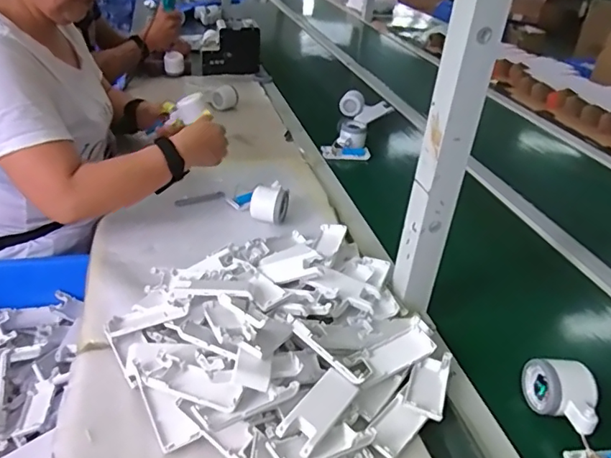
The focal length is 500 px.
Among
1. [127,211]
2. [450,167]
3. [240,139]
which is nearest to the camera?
[450,167]

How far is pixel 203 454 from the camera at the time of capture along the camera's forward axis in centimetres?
48.9

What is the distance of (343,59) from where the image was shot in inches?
67.77

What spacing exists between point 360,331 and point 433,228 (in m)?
0.153

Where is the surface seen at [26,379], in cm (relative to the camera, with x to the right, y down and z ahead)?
(-38.9, 21.0, 67.7)

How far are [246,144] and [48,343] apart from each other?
570mm

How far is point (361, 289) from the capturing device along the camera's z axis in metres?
0.660

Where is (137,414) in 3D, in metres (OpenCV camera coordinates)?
(-0.174, 0.190, 0.512)

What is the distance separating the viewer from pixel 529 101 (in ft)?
5.106

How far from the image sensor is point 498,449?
1.794 feet

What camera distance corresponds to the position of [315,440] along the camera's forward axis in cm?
48.9

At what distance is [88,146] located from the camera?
85.3 centimetres

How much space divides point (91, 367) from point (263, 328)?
21.2 cm

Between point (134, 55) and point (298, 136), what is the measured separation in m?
0.526

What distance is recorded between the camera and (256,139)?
1123 mm

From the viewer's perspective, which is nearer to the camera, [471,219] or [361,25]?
[471,219]

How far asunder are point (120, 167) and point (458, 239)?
1.796 ft

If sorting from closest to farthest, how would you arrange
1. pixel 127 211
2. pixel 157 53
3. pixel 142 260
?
pixel 142 260
pixel 127 211
pixel 157 53

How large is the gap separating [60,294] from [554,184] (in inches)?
60.98

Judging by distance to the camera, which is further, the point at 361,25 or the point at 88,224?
the point at 361,25

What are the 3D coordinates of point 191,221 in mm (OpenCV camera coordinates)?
(-196, -13, 842)

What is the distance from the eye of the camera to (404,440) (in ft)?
1.744
